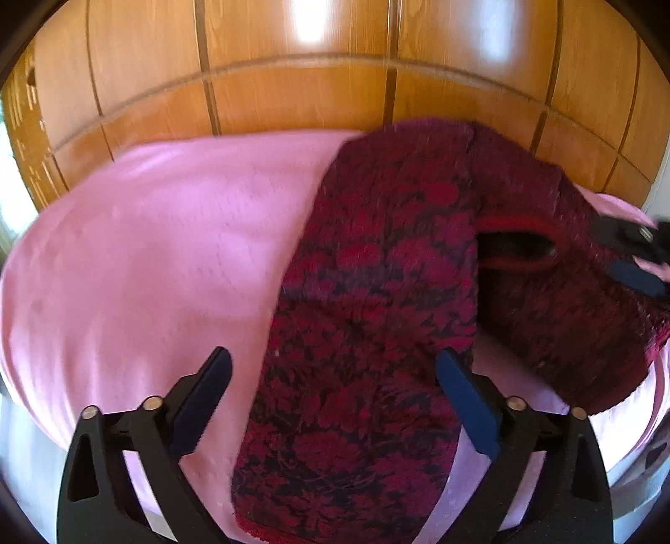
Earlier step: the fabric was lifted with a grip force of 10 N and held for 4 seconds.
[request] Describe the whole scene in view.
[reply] A dark red patterned cloth item lies partly folded over a smooth pink surface that looks like a padded or fabric-covered one. Behind it is a curved-looking wall of glossy wooden panels with dark grooves. Black gripper fingers reach in from the bottom, and more dark gripper-like parts show at the right edge.
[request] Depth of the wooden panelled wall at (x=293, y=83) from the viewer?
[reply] Roughly 0.446 metres from the viewpoint.
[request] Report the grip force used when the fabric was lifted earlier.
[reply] 10 N
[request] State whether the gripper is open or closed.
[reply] It is open.
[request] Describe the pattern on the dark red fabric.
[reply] It has a dark, leafy floral pattern over a deep red background.
